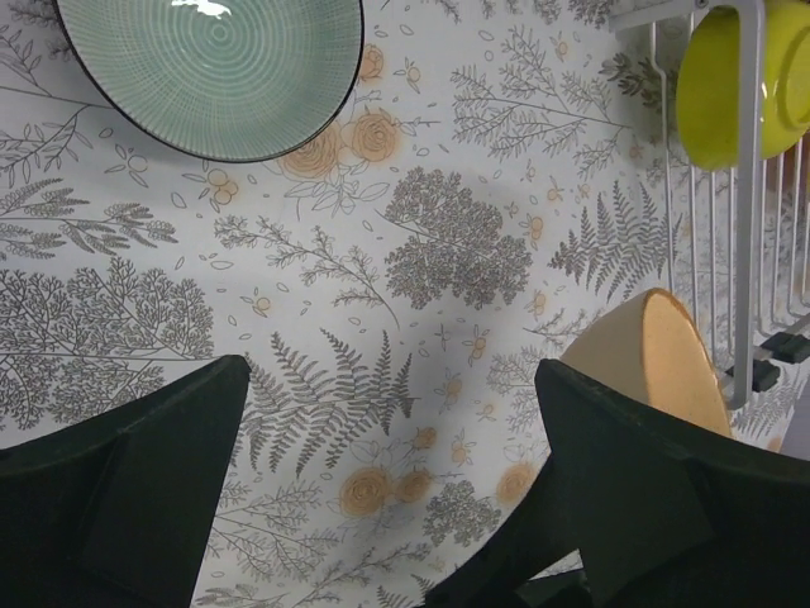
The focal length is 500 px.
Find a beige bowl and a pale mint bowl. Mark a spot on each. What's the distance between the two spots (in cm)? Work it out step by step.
Beige bowl: at (642, 348), depth ≈ 21.2 cm
Pale mint bowl: at (234, 81), depth ≈ 23.2 cm
Offset in the image plane ≈ 22.0 cm
Depth offset = 23.2 − 21.2 = 2.0 cm
Total distance = √(offset in the image plane² + depth offset²) = √(22.0² + 2.0²) = 22.1 cm
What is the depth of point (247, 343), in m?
0.28
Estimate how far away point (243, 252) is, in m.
0.27
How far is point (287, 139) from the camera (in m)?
0.21
